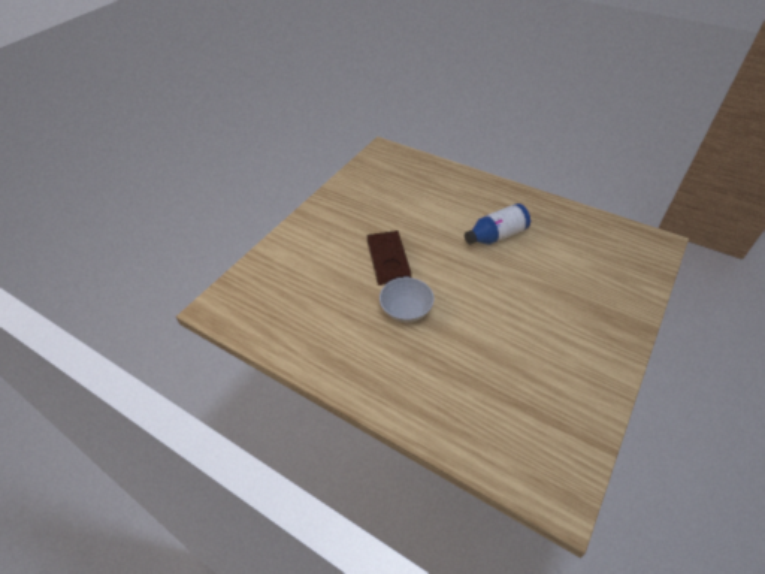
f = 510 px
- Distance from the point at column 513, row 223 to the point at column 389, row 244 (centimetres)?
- around 27.5 cm
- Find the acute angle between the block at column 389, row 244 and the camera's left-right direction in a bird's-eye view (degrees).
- around 79 degrees
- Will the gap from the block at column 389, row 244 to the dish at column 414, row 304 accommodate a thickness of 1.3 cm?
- yep
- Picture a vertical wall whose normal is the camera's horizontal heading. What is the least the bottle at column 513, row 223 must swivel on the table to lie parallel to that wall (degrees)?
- around 29 degrees
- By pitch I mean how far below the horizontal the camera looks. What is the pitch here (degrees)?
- around 48 degrees
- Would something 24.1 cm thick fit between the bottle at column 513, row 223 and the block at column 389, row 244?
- nope
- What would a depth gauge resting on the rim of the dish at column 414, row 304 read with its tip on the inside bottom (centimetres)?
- around 3.3 cm
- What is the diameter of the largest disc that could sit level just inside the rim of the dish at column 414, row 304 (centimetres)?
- around 10.1 cm
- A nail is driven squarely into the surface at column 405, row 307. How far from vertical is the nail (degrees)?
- around 0 degrees
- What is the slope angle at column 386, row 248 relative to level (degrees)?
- around 0 degrees
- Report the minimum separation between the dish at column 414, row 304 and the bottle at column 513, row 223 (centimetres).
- around 16.2 cm
